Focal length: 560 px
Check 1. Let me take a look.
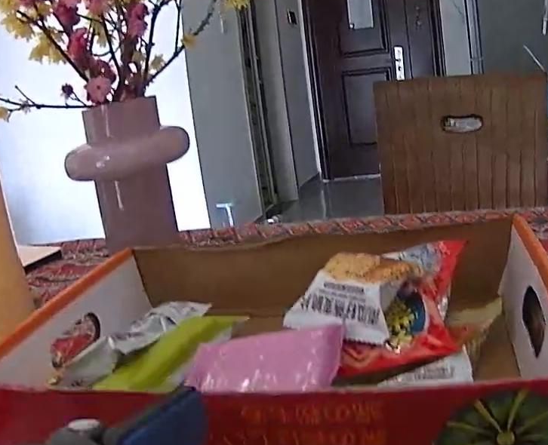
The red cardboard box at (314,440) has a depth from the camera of 22.0 centimeters.
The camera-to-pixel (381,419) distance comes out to 20.9 centimeters.
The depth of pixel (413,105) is 121.5 centimeters.
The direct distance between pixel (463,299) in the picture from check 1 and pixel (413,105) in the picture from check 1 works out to 87.7 centimeters.
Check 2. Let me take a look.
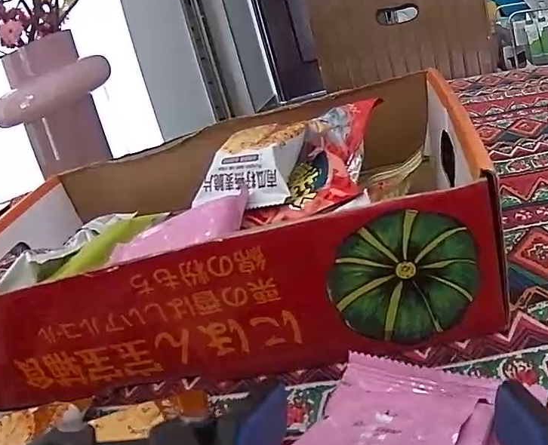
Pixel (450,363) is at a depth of 20.6 centimeters.
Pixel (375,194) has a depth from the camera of 31.9 centimeters.
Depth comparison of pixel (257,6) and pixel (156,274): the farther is pixel (257,6).
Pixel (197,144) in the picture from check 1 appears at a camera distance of 299.1 centimeters.
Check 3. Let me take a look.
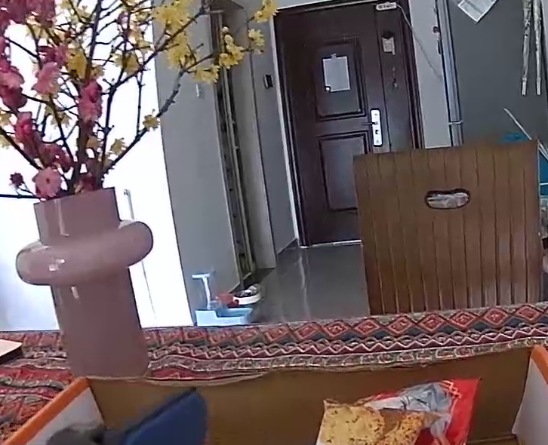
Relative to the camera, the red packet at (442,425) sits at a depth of 27.5 centimeters.
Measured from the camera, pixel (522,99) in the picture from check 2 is 50.7 centimeters away.
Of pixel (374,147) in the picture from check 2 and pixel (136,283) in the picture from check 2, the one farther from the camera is pixel (374,147) in the picture from check 2.
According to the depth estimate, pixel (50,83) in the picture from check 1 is 309.0 centimeters from the camera.
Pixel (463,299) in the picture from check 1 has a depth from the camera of 41.6 centimeters.
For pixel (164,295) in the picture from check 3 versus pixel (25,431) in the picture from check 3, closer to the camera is pixel (25,431) in the picture from check 3.
